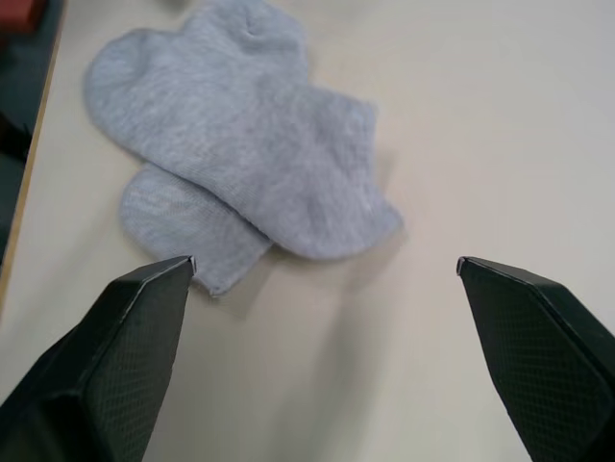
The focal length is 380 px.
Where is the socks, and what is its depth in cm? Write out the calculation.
Position in the image: (240, 163)
Opposite edges: (139, 171), (360, 102)
Apparent span = sqrt((360 - 139)^2 + (171 - 102)^2) = 232 px
Actual span ≈ 11.4 cm
Depth = focal length * actual span / apparent span = 380 * 11.4 / 232 = 18.7 cm
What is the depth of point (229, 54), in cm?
21.1
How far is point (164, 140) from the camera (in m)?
0.179
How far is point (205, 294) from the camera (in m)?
0.146
